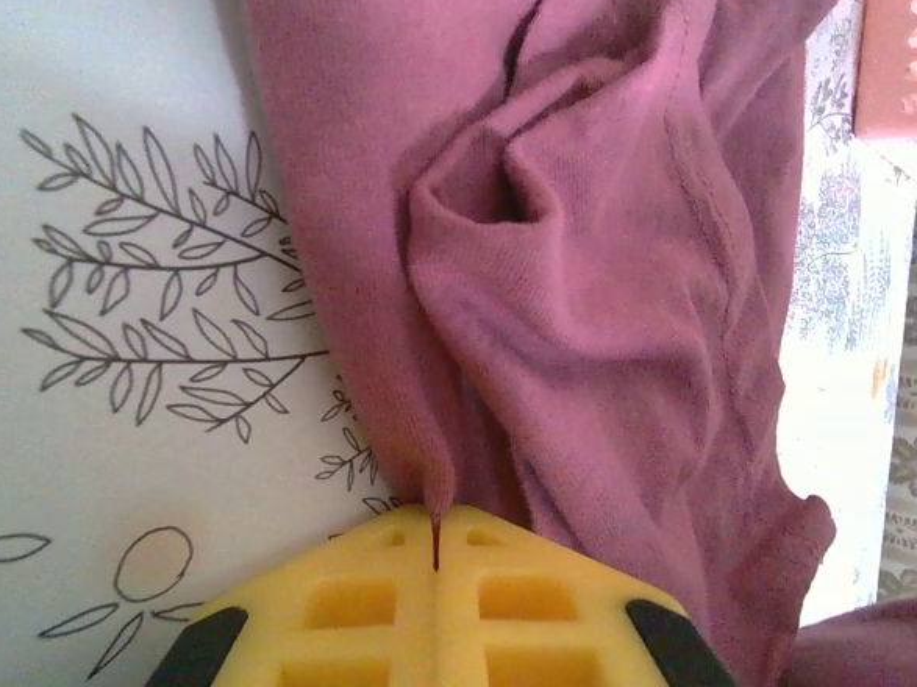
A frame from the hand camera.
the maroon cloth near (536,136) distance (gripper tips) (cm)	6.2
